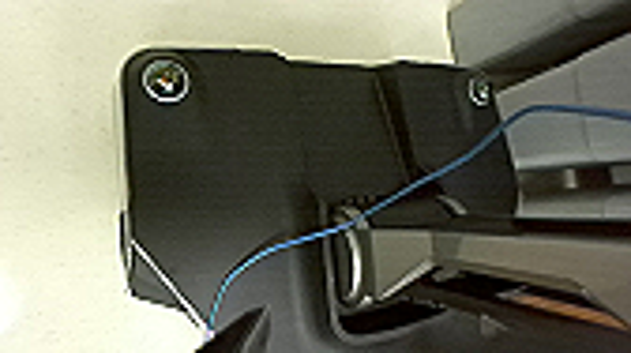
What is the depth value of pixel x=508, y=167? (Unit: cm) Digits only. 64
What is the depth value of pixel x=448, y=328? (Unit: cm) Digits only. 50
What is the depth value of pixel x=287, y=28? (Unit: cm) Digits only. 82
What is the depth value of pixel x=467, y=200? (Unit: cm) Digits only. 58
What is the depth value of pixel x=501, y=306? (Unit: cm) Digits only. 27
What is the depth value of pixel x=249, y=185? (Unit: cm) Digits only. 44
